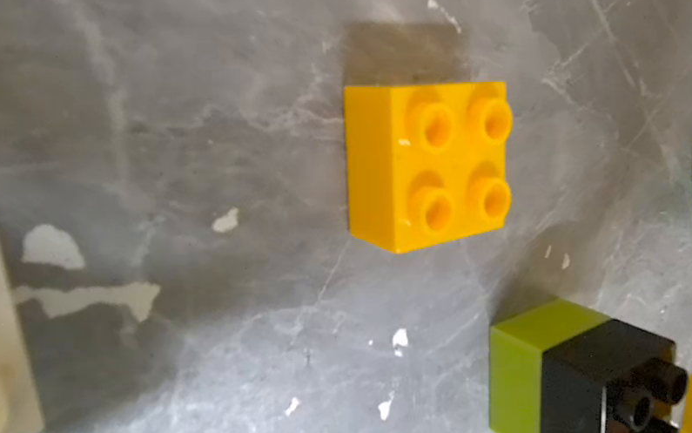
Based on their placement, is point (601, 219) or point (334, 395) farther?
point (601, 219)

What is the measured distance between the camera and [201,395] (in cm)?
12.1

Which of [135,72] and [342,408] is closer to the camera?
[135,72]

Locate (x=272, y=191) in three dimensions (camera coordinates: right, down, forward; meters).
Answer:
(-0.015, -0.005, 0.122)

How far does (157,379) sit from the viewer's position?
11.6 cm

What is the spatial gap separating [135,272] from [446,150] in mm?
64

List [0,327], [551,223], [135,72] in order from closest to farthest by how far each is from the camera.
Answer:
1. [0,327]
2. [135,72]
3. [551,223]

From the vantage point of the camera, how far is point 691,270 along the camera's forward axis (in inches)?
8.65

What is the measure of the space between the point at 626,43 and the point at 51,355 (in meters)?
0.172

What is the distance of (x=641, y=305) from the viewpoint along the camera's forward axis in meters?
0.205

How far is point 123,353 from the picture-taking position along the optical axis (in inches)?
4.40

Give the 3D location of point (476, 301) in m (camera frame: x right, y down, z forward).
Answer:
(0.037, 0.022, 0.159)

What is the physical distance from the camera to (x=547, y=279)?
17.4 centimetres

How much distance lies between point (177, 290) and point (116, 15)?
1.88 inches

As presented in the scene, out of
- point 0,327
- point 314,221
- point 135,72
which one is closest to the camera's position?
point 0,327

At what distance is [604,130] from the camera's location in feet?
0.581

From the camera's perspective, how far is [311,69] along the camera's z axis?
12.2 centimetres

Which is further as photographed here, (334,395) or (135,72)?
(334,395)

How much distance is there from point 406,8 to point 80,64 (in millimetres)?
69

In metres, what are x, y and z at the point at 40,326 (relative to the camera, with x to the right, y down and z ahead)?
(-0.052, 0.018, 0.104)

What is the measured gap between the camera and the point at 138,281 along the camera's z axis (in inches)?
4.37

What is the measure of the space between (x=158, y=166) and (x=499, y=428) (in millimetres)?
117

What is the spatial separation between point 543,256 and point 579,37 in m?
0.060
